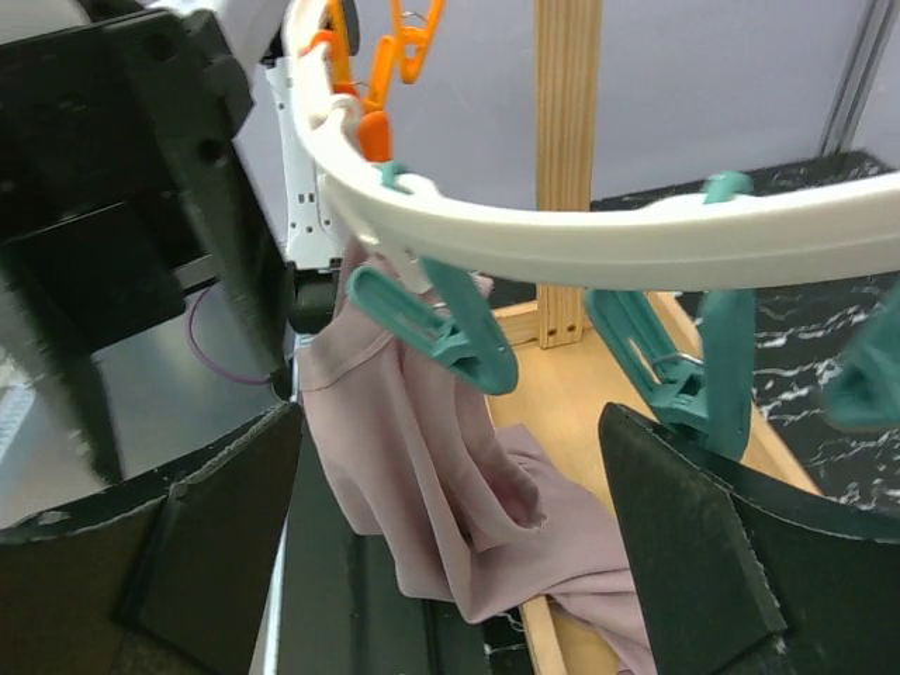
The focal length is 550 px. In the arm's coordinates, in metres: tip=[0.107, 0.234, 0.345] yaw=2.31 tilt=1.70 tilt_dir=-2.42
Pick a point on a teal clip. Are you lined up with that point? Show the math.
Teal clip: pixel (454, 348)
Going straight down, the gripper lands at: (449, 415)
Gap right in the picture ≈ 0.006 m
Gap up in the picture ≈ 0.003 m
Picture right, in the arm's axes = (cos(yaw), sin(yaw)) = (cos(2.31), sin(2.31)) = (-0.674, 0.739)
Picture up, in the arm's axes = (-sin(yaw), cos(yaw)) = (-0.739, -0.674)
Move = gap right * picture right + gap up * picture up = 0.006 * (-0.674, 0.739) + 0.003 * (-0.739, -0.674) = (-0.006, 0.002) m
New position = tip + move = (0.107, 0.234) + (-0.006, 0.002) = (0.101, 0.236) m
Distance to move = sqrt((-0.006)^2 + 0.002^2) = 0.006 m
Lined up (within 0.02 m)? 0.006 < 0.02, so yes
